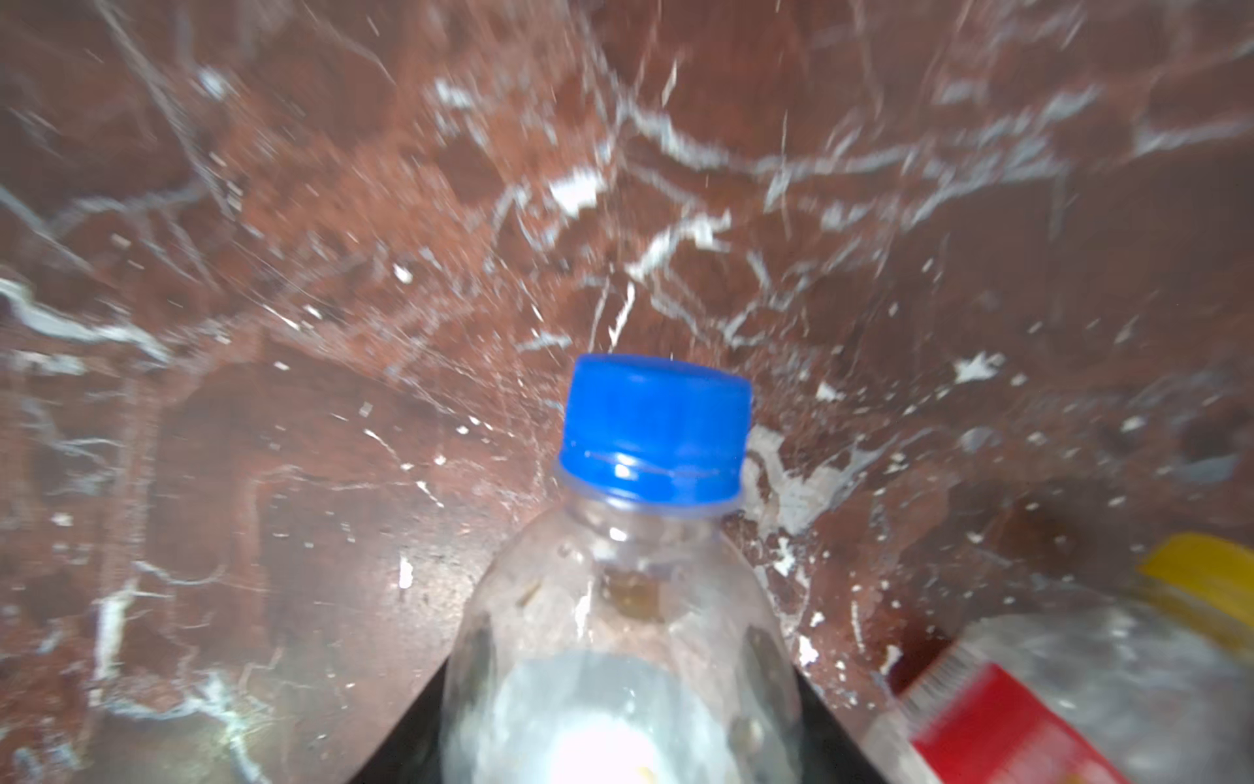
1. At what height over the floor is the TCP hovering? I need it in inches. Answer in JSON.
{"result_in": 2.9}
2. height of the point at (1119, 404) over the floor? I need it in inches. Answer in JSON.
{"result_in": 0.0}
